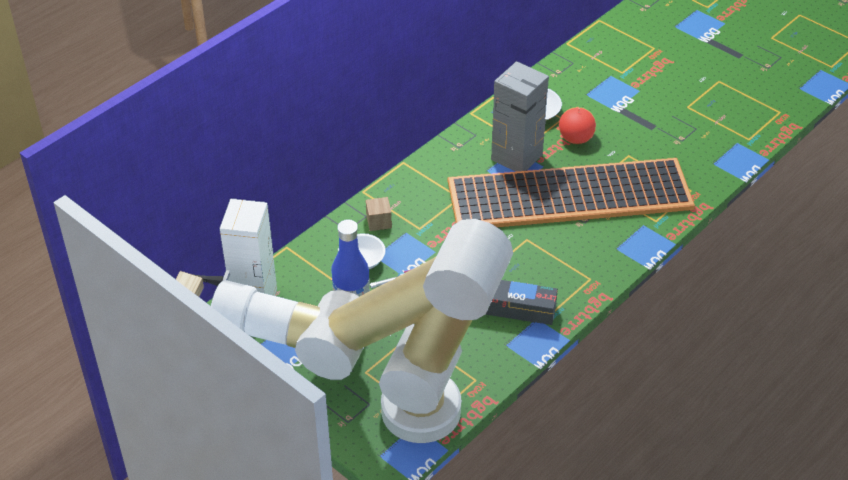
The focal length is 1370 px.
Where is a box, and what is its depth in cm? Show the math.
Pixel: (249, 245)
Endpoints: (241, 200), (251, 286)
Span in the image = sqrt((251 - 241)^2 + (286 - 200)^2) = 87 px
Real span ≈ 14.7 cm
Distance = focal length * real span / span in the image = 1370 * 14.7 / 87 = 231.5 cm
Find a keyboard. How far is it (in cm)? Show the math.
Pixel: (571, 193)
Endpoints: (452, 204), (686, 184)
Span in the image = sqrt((686 - 452)^2 + (204 - 184)^2) = 235 px
Real span ≈ 43.3 cm
Distance = focal length * real span / span in the image = 1370 * 43.3 / 235 = 252.4 cm
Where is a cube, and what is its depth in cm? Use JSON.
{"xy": [378, 214], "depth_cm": 243.4}
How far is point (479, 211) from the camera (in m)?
2.47
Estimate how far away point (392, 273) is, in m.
2.39
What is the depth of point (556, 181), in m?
2.52
